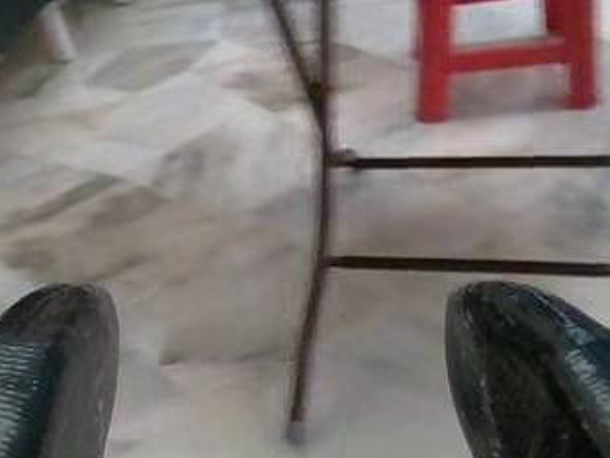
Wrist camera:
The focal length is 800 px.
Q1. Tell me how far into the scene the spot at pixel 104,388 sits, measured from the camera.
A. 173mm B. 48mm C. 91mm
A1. C.

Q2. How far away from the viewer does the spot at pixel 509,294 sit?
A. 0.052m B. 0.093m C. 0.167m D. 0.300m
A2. B.

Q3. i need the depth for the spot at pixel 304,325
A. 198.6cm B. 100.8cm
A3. B.

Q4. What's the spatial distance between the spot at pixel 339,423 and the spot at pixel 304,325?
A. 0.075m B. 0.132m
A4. B.

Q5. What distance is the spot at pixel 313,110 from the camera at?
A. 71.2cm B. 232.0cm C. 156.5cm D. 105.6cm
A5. D.

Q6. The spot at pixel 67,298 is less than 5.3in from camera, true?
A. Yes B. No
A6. A.

